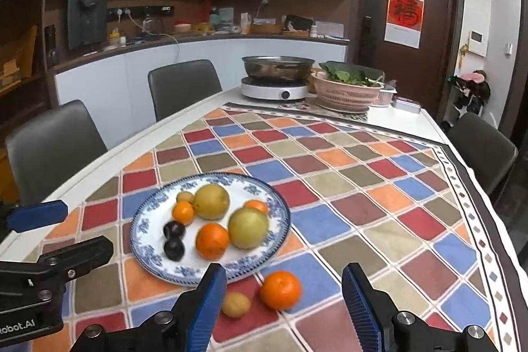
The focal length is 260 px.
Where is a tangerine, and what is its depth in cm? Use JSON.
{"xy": [281, 291], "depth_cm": 22.8}
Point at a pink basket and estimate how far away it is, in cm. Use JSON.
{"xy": [352, 99], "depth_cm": 73.4}
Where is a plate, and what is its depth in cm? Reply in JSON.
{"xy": [240, 263], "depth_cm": 27.6}
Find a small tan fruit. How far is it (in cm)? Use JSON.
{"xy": [235, 306], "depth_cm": 22.1}
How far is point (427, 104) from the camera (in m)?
2.07
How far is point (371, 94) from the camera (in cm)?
72.3
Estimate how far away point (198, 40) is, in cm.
135.0
